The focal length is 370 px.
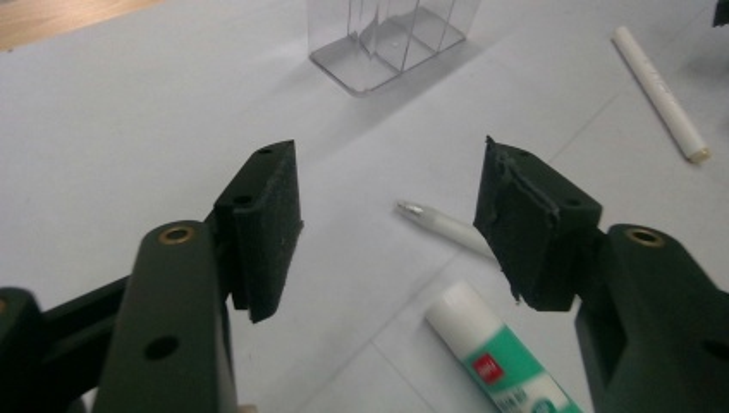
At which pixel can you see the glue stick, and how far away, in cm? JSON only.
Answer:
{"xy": [502, 362], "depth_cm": 14.5}

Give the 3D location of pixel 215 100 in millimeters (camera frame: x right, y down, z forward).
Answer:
(-95, -68, 240)

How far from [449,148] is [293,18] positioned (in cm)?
17.2

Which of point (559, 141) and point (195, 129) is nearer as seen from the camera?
point (195, 129)

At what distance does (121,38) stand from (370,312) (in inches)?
10.30

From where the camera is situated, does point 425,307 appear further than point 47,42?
No

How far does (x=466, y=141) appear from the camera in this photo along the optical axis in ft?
0.79

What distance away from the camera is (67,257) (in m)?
0.17

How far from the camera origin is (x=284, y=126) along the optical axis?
0.23 m

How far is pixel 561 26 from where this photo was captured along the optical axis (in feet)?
1.10

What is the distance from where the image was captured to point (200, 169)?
0.686 ft

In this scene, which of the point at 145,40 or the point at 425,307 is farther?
the point at 145,40

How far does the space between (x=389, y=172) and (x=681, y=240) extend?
0.580ft

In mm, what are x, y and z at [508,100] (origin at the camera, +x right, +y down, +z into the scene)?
(105, -76, 269)

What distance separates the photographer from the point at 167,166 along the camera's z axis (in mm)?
208

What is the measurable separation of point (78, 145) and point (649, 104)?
15.54 inches

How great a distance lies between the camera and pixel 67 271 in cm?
17.1

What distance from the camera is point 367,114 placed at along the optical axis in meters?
0.25
